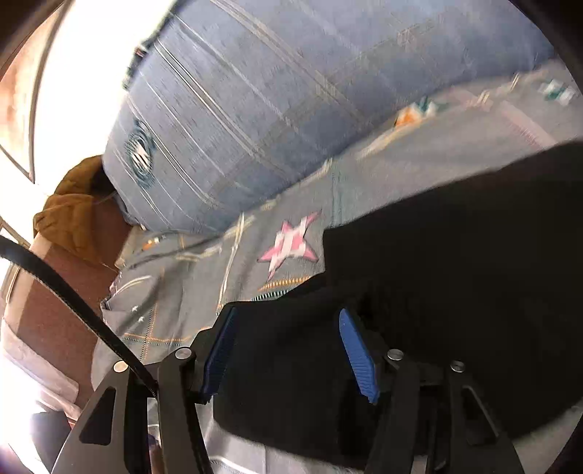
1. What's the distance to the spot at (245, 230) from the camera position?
40.6 centimeters.
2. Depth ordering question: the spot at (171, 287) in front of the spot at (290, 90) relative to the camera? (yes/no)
No.
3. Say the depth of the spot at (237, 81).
28.4 centimeters.
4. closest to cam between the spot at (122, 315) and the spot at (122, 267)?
The spot at (122, 315).
